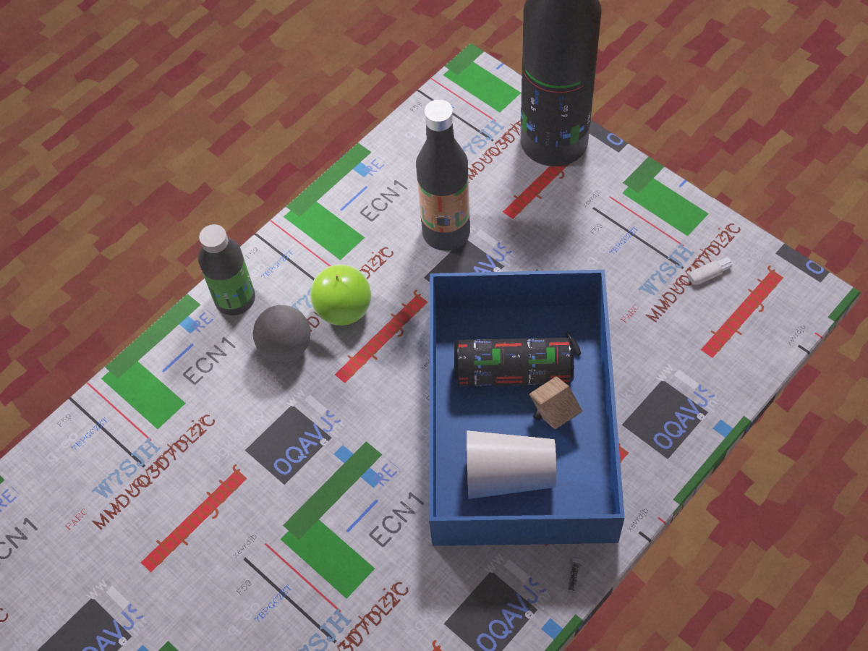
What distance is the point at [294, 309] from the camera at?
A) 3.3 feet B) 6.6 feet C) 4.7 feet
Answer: C
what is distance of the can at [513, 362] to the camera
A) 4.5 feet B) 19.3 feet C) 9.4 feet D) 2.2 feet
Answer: A
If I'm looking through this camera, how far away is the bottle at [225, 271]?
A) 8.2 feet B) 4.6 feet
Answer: B
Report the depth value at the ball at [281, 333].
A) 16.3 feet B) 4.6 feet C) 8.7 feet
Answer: B
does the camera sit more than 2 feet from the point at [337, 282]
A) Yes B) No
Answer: A
